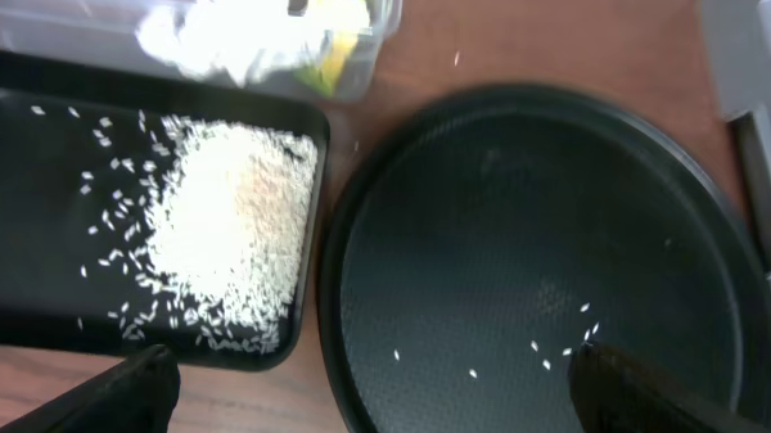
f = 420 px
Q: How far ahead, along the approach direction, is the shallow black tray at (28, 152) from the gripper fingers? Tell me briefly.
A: The shallow black tray at (28, 152): 22.1 centimetres.
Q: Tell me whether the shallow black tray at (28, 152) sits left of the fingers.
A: yep
